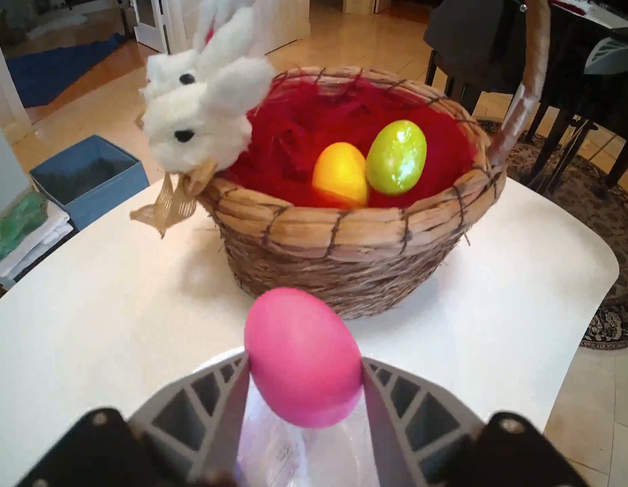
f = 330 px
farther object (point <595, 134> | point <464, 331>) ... Point <595, 134>
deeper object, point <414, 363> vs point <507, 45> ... Point <507, 45>
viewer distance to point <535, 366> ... 0.249 m
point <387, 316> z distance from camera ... 0.277 m
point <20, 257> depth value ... 0.889 m
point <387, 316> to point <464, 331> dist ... 0.067 m
